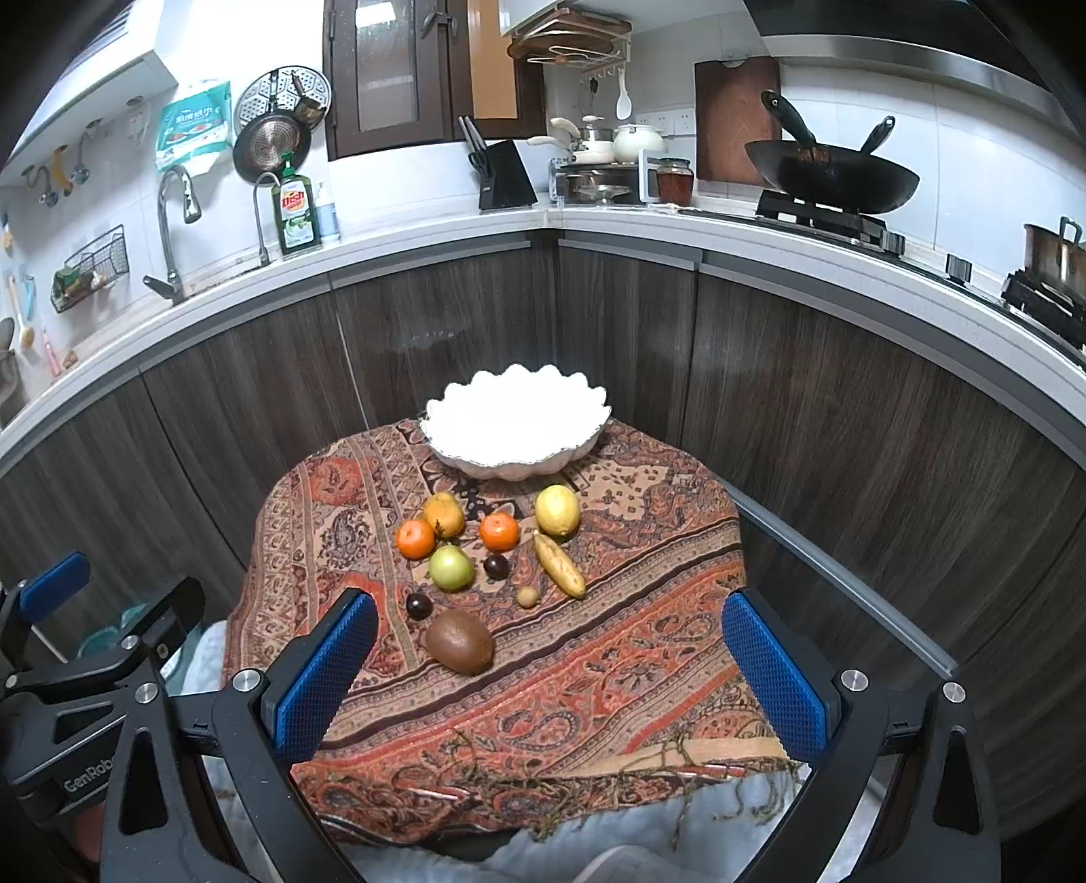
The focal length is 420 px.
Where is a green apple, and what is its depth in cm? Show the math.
Location: (451, 567)
Edges: (433, 552), (468, 588)
Apparent size = sqrt((468 - 433)^2 + (588 - 552)^2) = 50 px
Actual size ≈ 5.3 cm
Distance from the camera = focal length * actual size / apparent size = 420 * 5.3 / 50 = 44.5 cm
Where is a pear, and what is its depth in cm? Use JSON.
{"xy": [443, 513], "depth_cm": 49.8}
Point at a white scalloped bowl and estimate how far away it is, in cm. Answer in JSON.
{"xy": [515, 424], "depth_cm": 69.7}
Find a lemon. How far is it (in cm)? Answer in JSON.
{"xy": [557, 510], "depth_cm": 47.9}
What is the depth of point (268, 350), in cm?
59.3
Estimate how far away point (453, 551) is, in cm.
43.5
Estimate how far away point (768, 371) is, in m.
0.485
